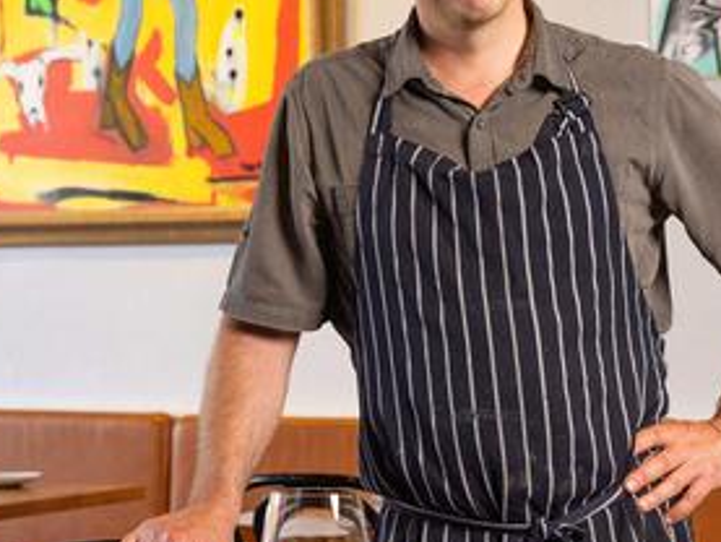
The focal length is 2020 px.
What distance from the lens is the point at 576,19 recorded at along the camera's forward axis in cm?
506

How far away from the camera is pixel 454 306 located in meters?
2.13

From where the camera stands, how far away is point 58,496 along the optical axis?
174 inches

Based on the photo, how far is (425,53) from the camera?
7.44ft

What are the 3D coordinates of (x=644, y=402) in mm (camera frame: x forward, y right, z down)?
(2182, 304, 141)

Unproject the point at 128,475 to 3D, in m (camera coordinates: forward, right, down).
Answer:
(5.23, -0.60, 0.53)

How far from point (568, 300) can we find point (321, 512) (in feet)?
2.69

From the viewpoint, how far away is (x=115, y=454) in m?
5.26

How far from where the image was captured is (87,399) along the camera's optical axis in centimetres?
548

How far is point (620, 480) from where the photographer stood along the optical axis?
2113 mm

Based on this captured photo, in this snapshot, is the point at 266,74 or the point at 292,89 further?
the point at 266,74

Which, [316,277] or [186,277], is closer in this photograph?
[316,277]

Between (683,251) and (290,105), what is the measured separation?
287 centimetres

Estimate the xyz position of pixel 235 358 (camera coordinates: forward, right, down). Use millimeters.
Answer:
(2245, -139, 97)

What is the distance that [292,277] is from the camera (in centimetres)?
225

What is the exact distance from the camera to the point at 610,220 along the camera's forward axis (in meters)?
2.17

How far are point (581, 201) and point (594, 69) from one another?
168 mm

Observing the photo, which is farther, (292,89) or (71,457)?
(71,457)

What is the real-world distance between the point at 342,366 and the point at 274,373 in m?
3.00

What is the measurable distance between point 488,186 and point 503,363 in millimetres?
191

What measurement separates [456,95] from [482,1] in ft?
0.40
